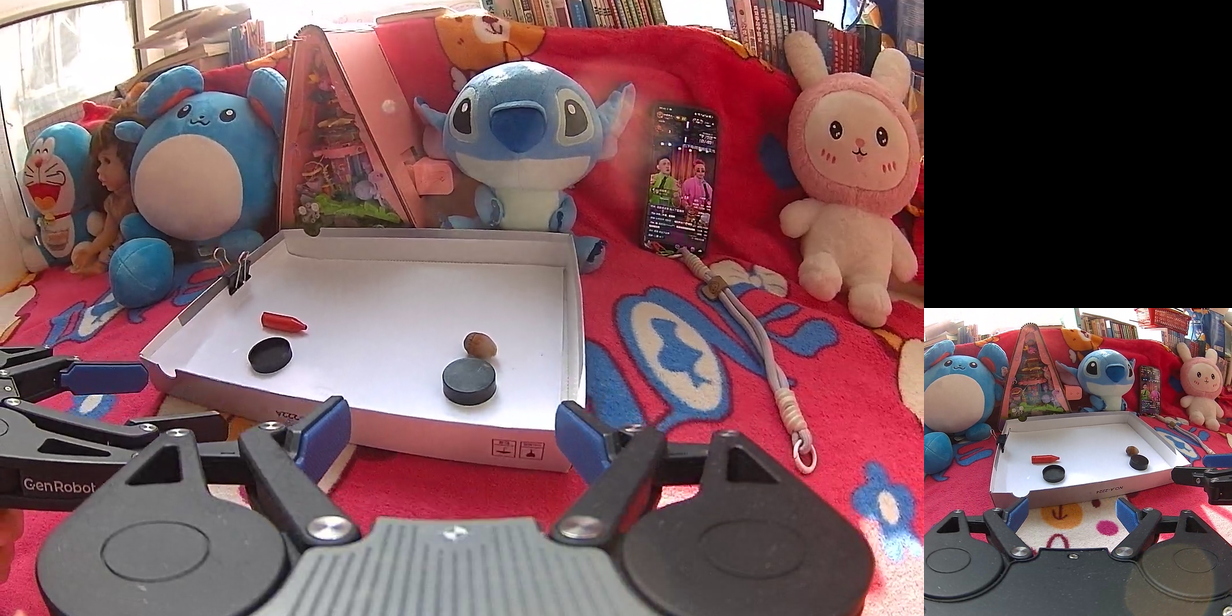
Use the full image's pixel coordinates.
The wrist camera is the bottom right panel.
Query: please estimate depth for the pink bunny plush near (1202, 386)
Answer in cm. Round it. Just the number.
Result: 43
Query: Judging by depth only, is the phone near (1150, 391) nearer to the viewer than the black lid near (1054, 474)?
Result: No
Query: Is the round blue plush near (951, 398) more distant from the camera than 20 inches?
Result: No
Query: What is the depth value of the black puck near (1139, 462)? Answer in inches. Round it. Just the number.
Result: 11
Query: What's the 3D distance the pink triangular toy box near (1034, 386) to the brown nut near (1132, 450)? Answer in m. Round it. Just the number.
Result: 0.25
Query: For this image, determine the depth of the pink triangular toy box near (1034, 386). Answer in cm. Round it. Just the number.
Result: 36
